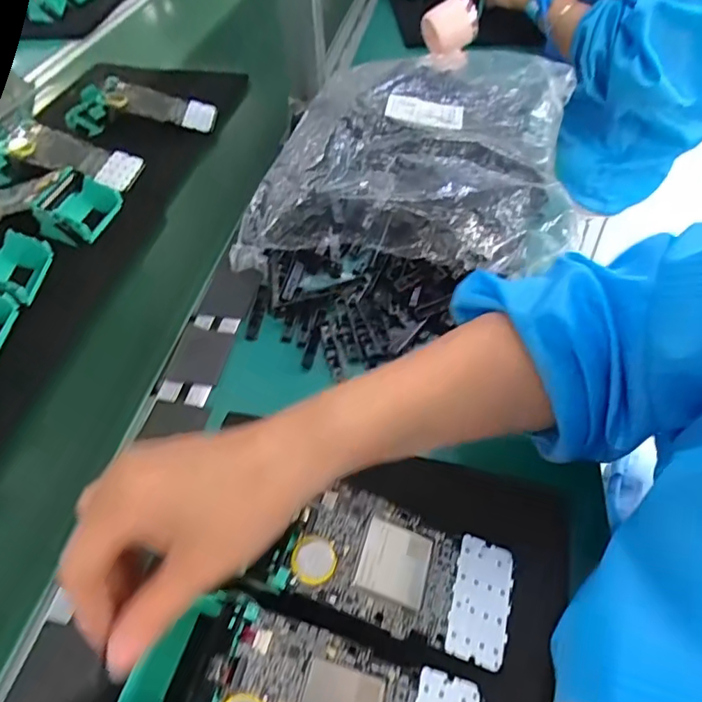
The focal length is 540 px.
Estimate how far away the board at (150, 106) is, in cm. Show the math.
Endpoints: (64, 116), (217, 109)
Physical size ~ 19.6 cm
Apparent size = sqrt((217 - 64)**2 + (116 - 109)**2) = 153 px
Distance from the camera = focal length * physical size / apparent size = 540 * 19.6 / 153 = 69.2 cm
